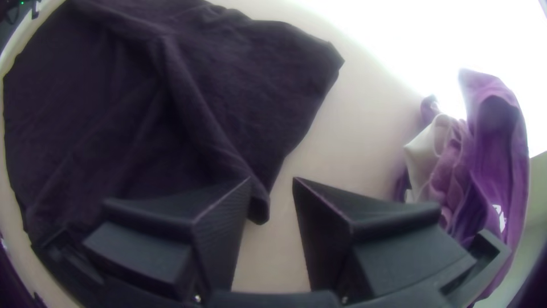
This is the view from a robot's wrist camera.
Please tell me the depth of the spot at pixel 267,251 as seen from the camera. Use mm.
Roughly 153mm.

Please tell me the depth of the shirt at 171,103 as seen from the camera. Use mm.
Roughly 156mm.

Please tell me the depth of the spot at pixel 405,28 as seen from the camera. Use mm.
Roughly 322mm.

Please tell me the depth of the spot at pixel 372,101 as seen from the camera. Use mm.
Roughly 237mm.

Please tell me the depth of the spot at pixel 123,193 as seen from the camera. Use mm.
Roughly 131mm.

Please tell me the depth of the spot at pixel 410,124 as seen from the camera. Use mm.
Roughly 244mm.

